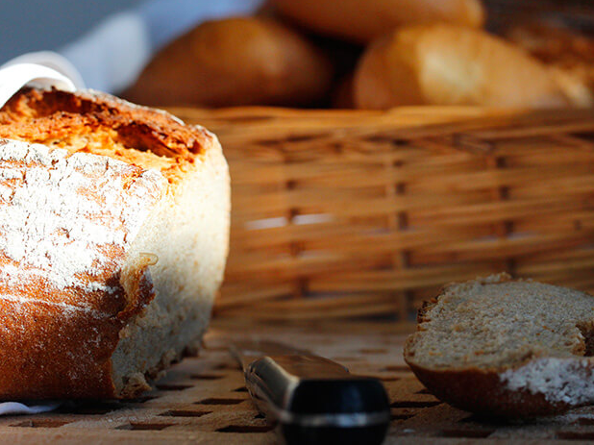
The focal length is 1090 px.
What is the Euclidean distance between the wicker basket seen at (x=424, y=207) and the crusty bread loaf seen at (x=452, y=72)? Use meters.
The wicker basket seen at (x=424, y=207) and the crusty bread loaf seen at (x=452, y=72) are 0.09m apart.
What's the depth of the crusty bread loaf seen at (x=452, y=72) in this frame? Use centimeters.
Looking through the camera, the crusty bread loaf seen at (x=452, y=72) is about 73cm away.
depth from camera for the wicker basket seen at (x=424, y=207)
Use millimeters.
The camera sees the wicker basket seen at (x=424, y=207) at a depth of 736mm.
